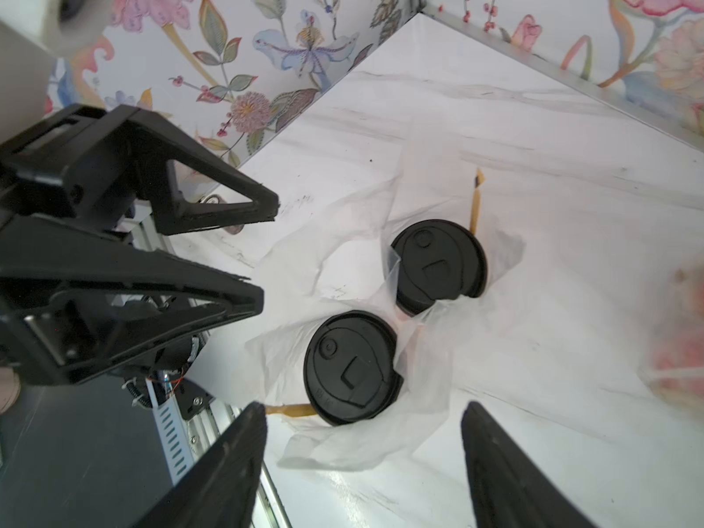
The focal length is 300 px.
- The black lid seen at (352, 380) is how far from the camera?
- 22.7 cm
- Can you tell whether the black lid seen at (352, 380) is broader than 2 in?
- yes
